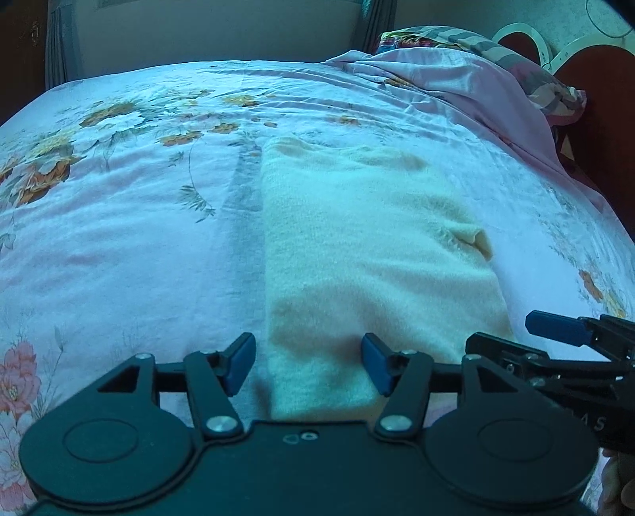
A string stretched from the pink floral sheet seen at 118,237 to the cream knitted garment seen at 356,237 would measure 19.4 cm.
Between the cream knitted garment seen at 356,237 and the surface at 259,467, the more distant from the lens is the cream knitted garment seen at 356,237.
Between the pink floral sheet seen at 118,237 and the surface at 137,283, the one that lies farther from the camera is the pink floral sheet seen at 118,237.
In camera coordinates, the surface at 145,307 has a depth of 16.8 cm.
Straight-line distance, the surface at 137,283 to the surface at 320,42: 182.6 cm.
Relative to the camera, the surface at 423,56 sits at a depth of 65.9 cm.
Measured in 3D, the distance from the surface at 302,351 to the surface at 423,56 is 90.6 cm.
In camera coordinates, the surface at 156,184 has a depth of 25.9 cm.
